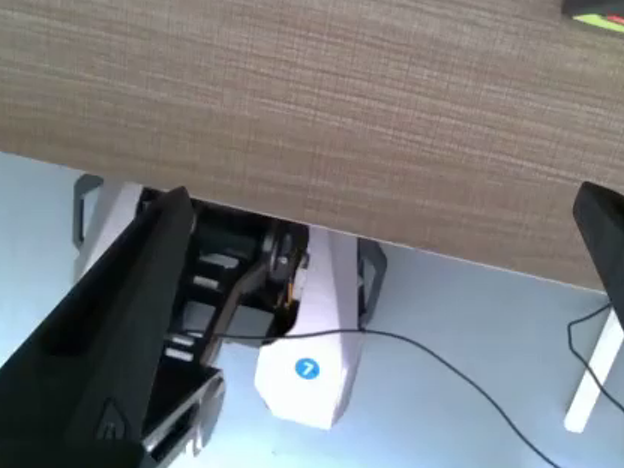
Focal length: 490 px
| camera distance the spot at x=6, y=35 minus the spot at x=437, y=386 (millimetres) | -859 |
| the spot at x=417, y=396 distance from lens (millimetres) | 1163 |
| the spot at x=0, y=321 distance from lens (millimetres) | 1290 |
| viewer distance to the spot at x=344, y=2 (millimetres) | 252 |
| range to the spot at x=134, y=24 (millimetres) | 275 |
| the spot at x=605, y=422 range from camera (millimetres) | 1114 |
